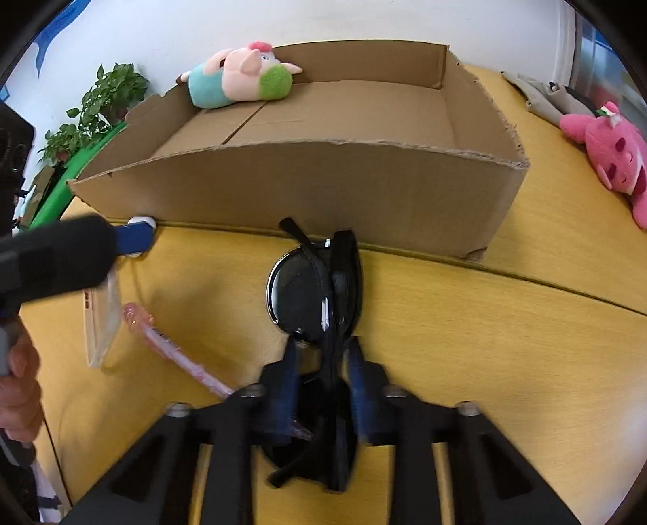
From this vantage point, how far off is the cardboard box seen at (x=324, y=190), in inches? 4.6 in
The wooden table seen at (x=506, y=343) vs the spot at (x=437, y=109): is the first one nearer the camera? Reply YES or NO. YES
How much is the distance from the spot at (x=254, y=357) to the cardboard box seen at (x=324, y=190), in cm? 9.9 cm
